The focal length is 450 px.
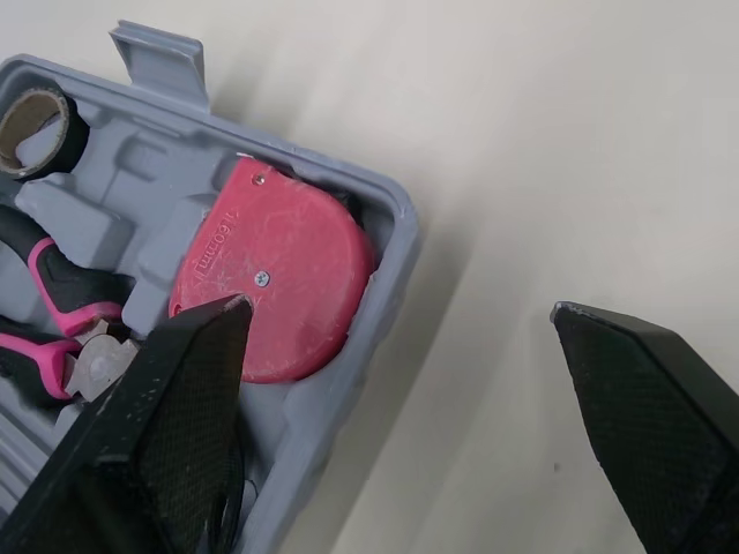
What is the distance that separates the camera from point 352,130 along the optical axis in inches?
5.64

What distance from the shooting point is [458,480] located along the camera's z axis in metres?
0.113

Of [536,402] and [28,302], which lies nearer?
[536,402]

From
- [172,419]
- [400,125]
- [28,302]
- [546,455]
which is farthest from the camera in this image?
[28,302]

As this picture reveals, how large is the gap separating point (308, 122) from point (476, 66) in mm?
56

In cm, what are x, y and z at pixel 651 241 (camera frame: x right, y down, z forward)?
(7.0, -1.0, 10.9)

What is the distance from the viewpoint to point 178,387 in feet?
0.208

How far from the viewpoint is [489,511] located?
0.355 feet

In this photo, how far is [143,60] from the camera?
0.464 ft

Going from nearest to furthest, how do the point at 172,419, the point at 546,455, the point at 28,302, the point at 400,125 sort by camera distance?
1. the point at 172,419
2. the point at 546,455
3. the point at 400,125
4. the point at 28,302

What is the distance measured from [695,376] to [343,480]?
0.290ft

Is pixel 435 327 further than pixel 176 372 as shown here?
Yes

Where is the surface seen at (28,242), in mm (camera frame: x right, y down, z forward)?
(-122, -14, 163)

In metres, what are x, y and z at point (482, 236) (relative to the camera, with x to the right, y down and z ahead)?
(0.032, -0.012, 0.123)

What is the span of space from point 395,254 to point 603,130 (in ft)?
0.216

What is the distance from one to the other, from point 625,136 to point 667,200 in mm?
20

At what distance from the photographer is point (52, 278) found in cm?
15.3

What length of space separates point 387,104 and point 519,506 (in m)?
0.118

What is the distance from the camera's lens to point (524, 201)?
12.1cm

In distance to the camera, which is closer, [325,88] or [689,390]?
[689,390]

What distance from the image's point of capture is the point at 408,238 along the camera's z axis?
11.1 cm

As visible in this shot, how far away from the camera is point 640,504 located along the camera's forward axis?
71 mm

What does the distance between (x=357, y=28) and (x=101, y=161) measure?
0.107m
